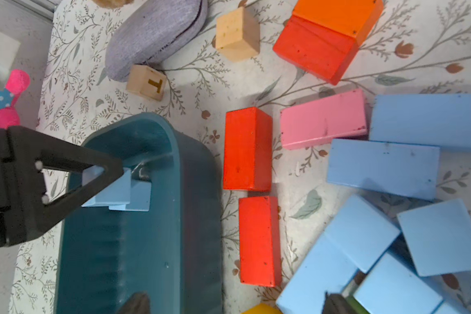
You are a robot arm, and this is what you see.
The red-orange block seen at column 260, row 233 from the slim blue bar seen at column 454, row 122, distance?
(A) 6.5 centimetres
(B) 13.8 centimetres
(B) 13.8 centimetres
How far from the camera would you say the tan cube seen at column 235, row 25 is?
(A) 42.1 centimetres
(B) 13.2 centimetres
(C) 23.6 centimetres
(C) 23.6 centimetres
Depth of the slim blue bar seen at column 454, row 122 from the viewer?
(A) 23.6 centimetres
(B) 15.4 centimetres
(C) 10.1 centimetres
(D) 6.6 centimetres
(B) 15.4 centimetres
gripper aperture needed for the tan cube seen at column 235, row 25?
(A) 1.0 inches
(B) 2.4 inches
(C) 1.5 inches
(C) 1.5 inches
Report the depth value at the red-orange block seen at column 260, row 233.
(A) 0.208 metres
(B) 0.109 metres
(A) 0.208 metres
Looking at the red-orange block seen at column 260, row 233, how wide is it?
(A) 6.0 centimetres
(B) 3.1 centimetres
(B) 3.1 centimetres
